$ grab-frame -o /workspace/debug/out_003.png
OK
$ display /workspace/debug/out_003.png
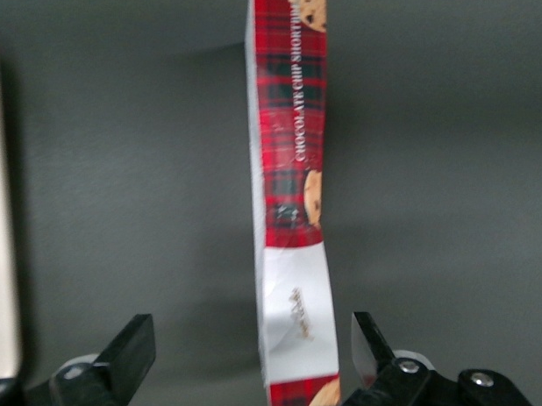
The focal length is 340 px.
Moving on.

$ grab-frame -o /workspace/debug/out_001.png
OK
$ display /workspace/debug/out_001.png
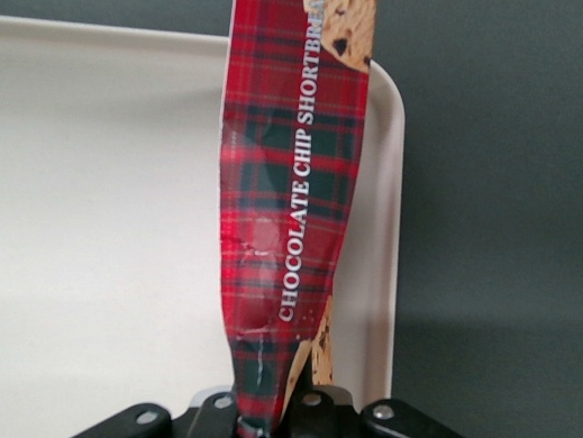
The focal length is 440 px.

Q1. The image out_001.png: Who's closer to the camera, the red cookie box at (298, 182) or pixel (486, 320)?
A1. the red cookie box at (298, 182)

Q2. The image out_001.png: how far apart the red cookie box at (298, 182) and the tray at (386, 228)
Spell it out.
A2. eleven centimetres

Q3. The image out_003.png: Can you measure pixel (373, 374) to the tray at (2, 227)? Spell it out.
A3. twenty-five centimetres

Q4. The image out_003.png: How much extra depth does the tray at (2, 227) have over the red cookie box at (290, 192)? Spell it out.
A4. five centimetres

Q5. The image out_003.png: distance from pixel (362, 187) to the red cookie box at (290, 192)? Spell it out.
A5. eleven centimetres

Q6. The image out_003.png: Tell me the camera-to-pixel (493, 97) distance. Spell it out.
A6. twenty-nine centimetres

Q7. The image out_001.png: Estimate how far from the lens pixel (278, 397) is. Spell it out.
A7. eleven centimetres

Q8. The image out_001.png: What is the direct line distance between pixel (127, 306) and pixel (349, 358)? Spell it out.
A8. eleven centimetres

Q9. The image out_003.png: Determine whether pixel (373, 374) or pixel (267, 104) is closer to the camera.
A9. pixel (373, 374)

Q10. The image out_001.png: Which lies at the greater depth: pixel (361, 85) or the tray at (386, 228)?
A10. the tray at (386, 228)

